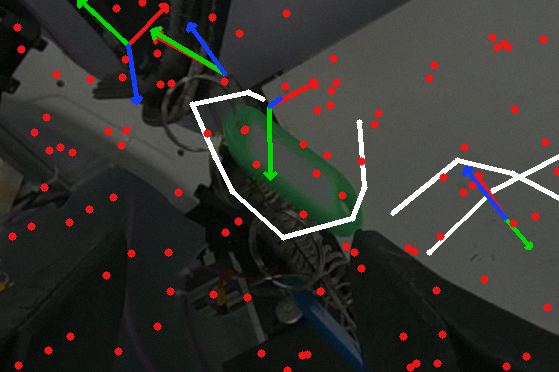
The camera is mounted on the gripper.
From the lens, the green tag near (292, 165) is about 15 cm away.
